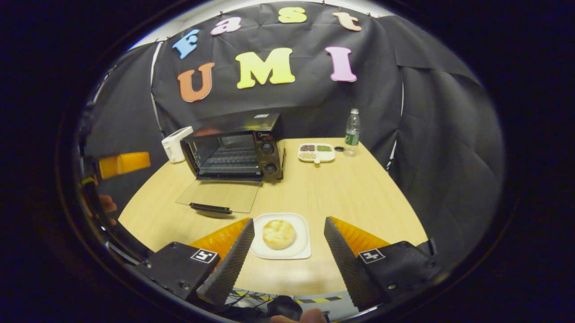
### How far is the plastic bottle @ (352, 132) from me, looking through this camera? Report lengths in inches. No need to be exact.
20 inches

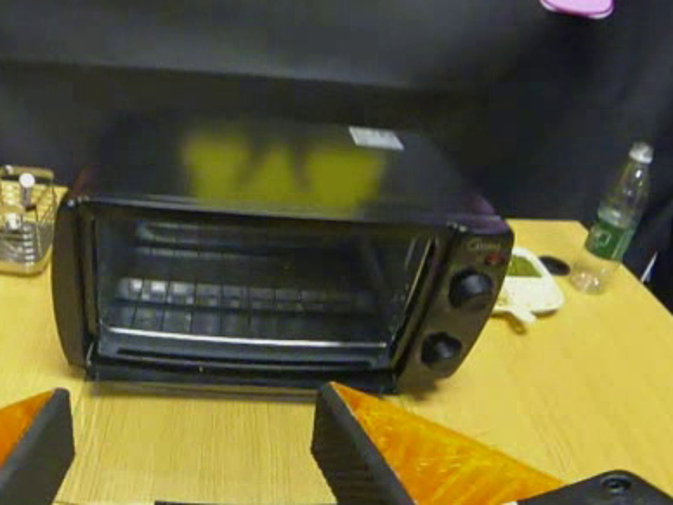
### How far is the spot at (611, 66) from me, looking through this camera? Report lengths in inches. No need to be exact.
32 inches

